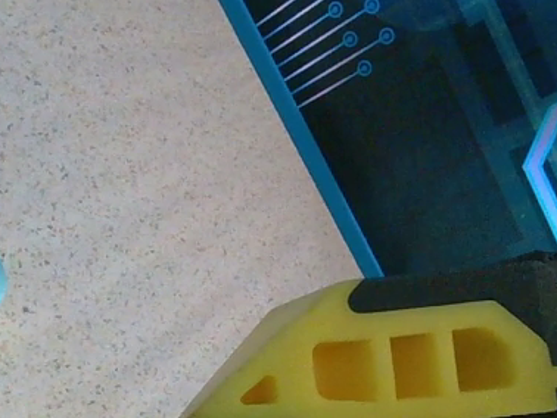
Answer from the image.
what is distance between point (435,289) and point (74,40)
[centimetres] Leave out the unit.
42.0
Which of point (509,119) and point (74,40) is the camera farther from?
point (509,119)
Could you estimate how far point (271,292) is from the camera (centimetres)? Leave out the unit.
52.0
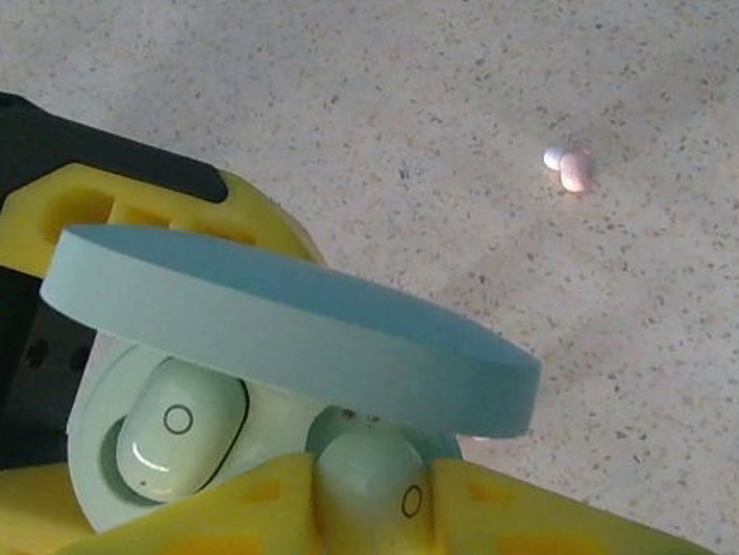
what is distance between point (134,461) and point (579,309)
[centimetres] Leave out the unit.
26.8
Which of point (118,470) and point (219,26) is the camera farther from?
point (219,26)
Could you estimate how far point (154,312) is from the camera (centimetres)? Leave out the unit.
6.4
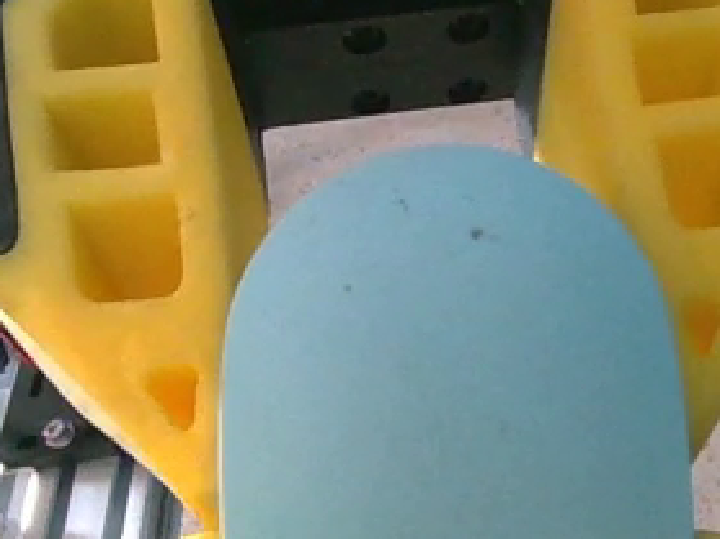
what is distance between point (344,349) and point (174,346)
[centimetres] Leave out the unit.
1.9
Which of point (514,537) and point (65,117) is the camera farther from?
point (65,117)
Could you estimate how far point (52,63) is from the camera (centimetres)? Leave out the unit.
10.3
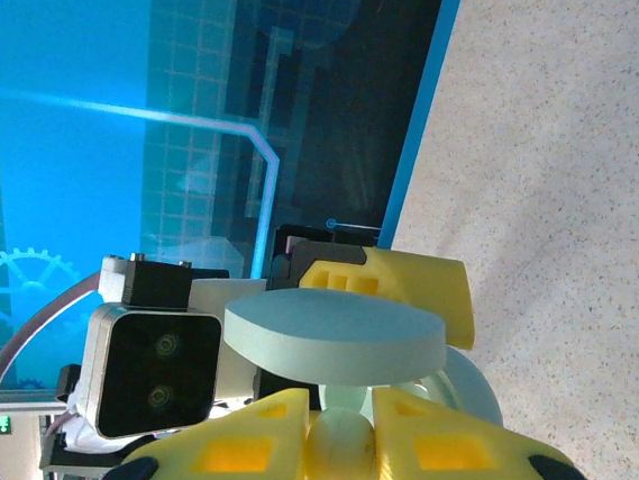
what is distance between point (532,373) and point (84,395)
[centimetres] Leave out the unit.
40.2
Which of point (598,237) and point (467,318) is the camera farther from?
point (598,237)
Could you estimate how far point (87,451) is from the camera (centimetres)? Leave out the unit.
42.5
